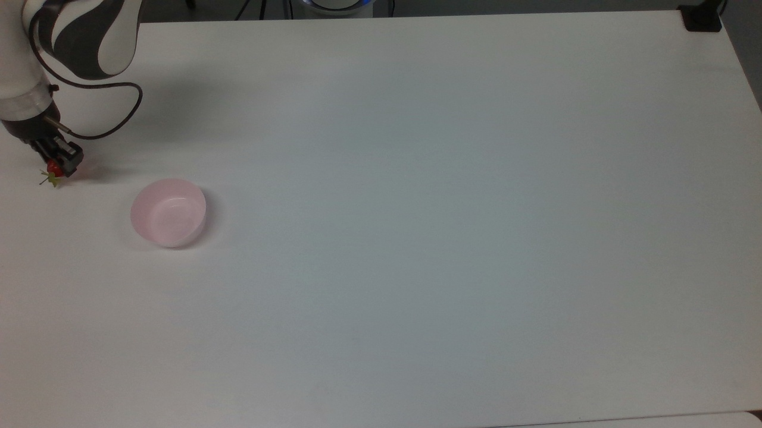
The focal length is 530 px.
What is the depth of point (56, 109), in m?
0.781
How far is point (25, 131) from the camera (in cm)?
75.6
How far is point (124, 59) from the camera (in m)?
0.694
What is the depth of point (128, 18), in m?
0.679
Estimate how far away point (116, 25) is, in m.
0.664
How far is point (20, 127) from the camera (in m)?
0.747
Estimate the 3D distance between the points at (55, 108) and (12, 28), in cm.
16.8
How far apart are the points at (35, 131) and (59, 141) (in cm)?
4.6
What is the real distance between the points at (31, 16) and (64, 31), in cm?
4.9
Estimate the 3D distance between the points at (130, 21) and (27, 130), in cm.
23.3
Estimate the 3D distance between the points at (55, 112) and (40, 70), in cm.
8.5
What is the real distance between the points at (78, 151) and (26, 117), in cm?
10.2
